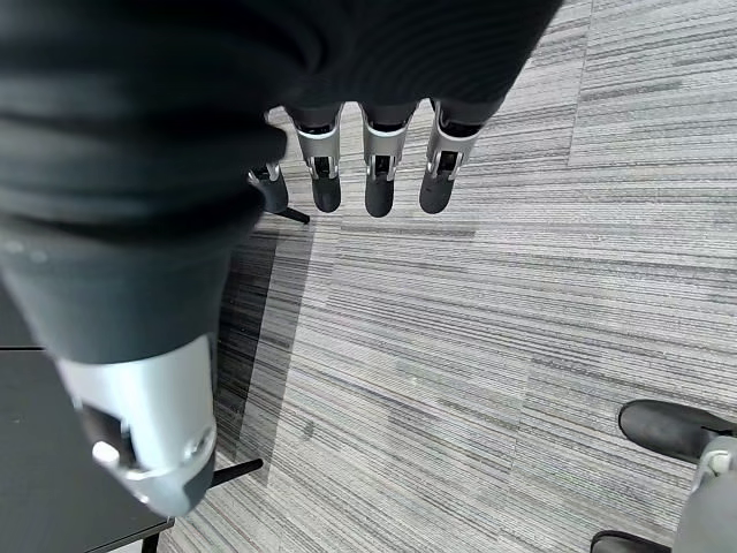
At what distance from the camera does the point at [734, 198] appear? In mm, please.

Approximately 450 mm.

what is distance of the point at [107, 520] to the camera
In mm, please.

That's 633 mm.

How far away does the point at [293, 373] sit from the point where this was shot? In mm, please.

Approximately 909 mm.

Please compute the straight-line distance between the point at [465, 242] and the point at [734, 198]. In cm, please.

Around 34.5 cm.

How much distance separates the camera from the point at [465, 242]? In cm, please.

Depth: 66.2 cm.

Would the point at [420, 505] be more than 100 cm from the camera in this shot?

No

